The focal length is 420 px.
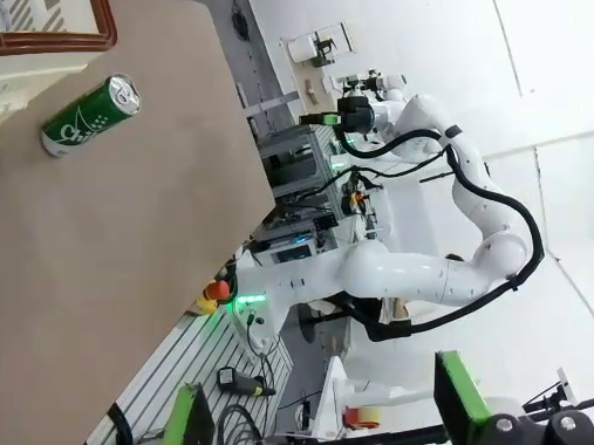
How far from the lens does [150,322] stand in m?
0.57

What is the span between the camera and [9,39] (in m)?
0.20

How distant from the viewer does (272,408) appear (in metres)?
1.11

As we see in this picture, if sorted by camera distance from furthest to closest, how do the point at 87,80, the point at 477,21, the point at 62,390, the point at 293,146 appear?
1. the point at 477,21
2. the point at 293,146
3. the point at 87,80
4. the point at 62,390

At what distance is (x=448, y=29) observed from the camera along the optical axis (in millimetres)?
3671

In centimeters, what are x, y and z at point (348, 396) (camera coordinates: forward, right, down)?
(134.6, 17.4, 59.0)

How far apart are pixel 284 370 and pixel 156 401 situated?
0.61m

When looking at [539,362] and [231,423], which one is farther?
[539,362]

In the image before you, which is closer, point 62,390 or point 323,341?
point 62,390

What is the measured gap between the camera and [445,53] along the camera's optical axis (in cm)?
375.3

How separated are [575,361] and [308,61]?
9.613ft

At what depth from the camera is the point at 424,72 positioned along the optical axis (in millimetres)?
3867

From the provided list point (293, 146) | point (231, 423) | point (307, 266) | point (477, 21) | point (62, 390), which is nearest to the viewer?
point (62, 390)

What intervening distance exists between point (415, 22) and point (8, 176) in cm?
411.1

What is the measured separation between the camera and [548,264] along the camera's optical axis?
398.7 centimetres

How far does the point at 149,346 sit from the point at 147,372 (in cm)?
18.4

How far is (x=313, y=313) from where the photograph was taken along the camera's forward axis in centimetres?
397.7

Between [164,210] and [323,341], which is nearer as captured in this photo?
[164,210]

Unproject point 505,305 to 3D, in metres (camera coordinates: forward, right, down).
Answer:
(3.716, 2.030, 0.773)

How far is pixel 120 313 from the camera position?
0.52 m

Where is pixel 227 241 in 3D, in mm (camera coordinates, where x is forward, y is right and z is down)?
(870, -144, 39)

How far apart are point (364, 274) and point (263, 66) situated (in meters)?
3.69

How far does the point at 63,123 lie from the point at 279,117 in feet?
11.33
